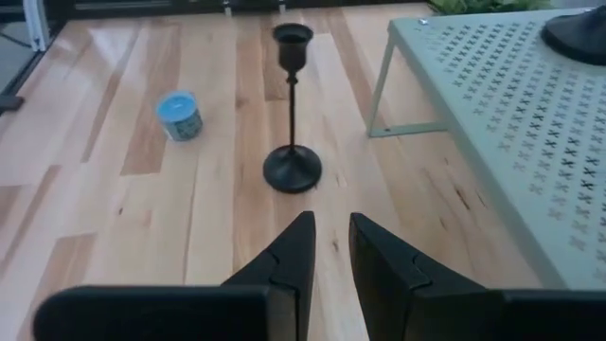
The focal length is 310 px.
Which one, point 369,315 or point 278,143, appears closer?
point 369,315

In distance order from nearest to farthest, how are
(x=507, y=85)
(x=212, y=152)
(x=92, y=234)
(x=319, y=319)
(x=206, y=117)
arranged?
1. (x=507, y=85)
2. (x=319, y=319)
3. (x=92, y=234)
4. (x=212, y=152)
5. (x=206, y=117)

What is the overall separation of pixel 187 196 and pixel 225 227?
62 millimetres

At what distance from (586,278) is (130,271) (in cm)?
32.9

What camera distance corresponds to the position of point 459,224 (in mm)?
325

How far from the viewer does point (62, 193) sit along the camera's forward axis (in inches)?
13.34

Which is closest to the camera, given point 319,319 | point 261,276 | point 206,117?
point 261,276

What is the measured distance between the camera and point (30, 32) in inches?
20.11

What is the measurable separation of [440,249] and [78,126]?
46.7 cm

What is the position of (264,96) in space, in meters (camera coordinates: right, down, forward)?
(-0.057, -0.110, 0.449)

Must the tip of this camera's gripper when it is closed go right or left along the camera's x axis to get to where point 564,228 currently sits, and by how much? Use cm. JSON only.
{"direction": "right", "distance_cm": 11.6}

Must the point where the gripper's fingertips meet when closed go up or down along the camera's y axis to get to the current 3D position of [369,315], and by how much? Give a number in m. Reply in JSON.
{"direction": "down", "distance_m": 0.020}

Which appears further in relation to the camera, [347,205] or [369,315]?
[347,205]

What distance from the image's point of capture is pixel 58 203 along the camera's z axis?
1.089ft

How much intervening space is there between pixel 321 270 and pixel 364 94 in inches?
10.80

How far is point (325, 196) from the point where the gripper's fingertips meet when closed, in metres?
0.24

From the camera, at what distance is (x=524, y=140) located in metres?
0.19

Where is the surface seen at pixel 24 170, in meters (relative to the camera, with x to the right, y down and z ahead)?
(-0.326, -0.001, 0.357)

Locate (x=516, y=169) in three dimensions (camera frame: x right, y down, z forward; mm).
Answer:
(122, -2, 176)

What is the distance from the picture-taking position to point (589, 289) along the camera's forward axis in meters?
0.13

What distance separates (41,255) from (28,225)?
43 millimetres

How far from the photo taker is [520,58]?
0.25 metres

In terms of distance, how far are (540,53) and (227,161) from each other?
32.3 centimetres

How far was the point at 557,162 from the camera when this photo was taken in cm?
17.8

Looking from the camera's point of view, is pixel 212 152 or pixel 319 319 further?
pixel 212 152

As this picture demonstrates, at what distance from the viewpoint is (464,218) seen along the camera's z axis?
1.083 feet

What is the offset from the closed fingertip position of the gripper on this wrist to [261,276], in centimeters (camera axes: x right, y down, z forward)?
(-1.9, 0.3, -4.6)
